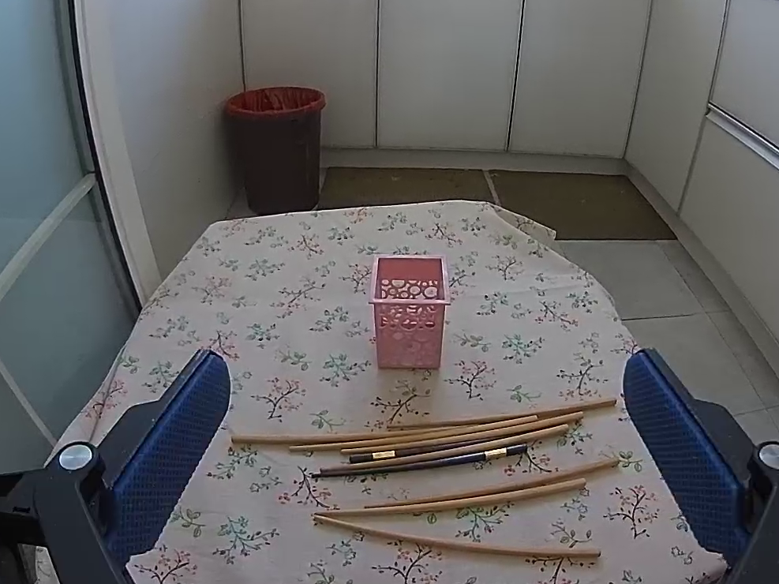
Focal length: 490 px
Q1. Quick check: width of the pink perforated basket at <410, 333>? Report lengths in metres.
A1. 0.070 meters

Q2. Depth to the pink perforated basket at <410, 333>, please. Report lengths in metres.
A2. 0.485 meters

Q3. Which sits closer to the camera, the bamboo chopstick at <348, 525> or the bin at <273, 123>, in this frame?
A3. the bamboo chopstick

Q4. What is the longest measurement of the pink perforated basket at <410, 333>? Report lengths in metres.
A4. 0.122 meters

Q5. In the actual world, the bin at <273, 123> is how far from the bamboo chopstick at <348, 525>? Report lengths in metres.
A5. 0.964 meters

